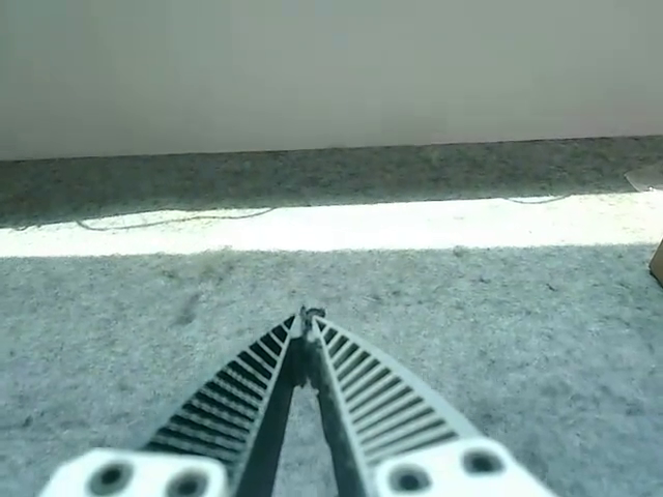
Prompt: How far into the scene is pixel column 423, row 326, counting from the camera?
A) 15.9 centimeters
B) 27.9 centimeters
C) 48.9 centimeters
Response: B

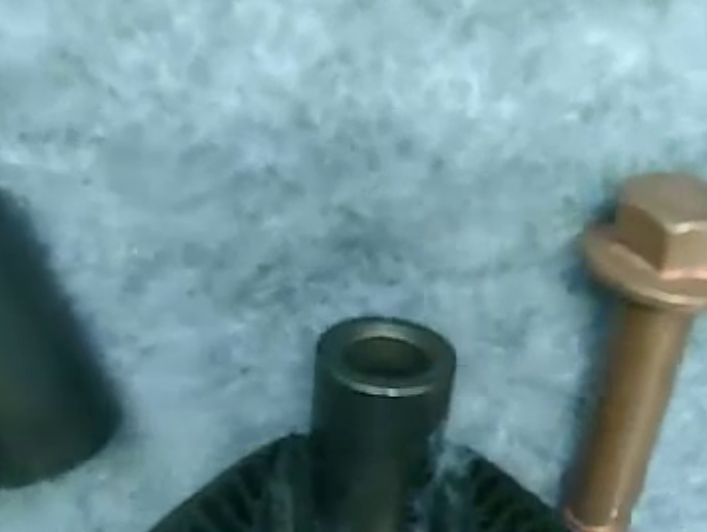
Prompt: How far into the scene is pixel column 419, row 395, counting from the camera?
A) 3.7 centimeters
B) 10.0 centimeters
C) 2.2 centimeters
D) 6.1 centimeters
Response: B

